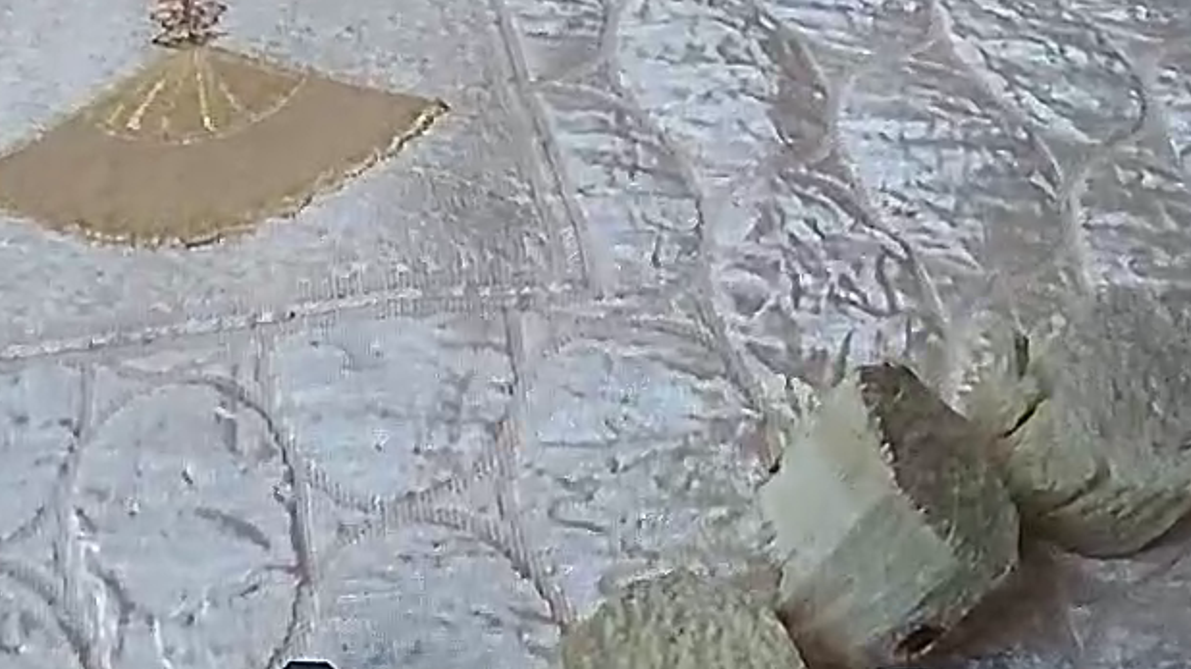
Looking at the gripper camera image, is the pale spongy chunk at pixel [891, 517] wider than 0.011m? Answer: Yes
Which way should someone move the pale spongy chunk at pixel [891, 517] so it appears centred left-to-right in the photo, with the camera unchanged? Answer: Left
